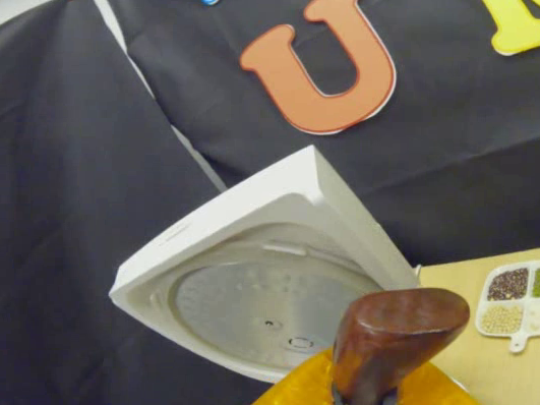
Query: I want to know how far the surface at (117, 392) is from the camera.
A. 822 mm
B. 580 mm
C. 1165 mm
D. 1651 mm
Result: A. 822 mm
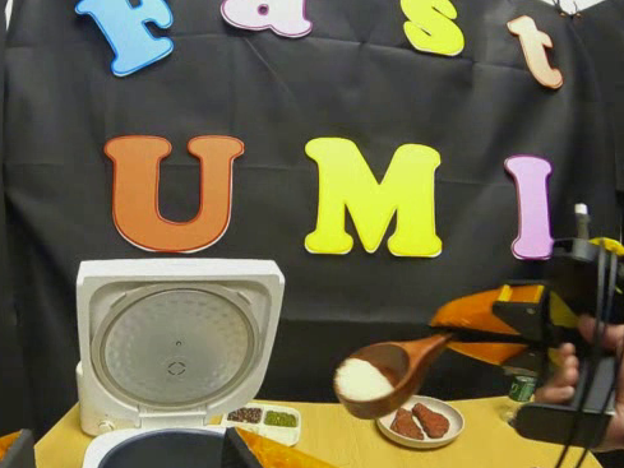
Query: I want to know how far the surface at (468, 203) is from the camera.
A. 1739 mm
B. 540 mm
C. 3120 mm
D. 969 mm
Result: D. 969 mm
